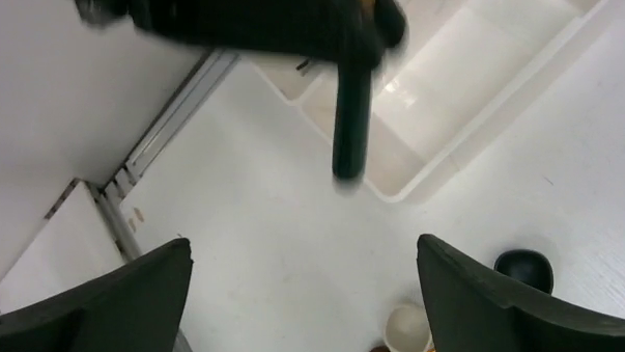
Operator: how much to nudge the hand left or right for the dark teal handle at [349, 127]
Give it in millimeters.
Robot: 16 mm right
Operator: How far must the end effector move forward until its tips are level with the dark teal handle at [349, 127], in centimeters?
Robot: 2.4 cm
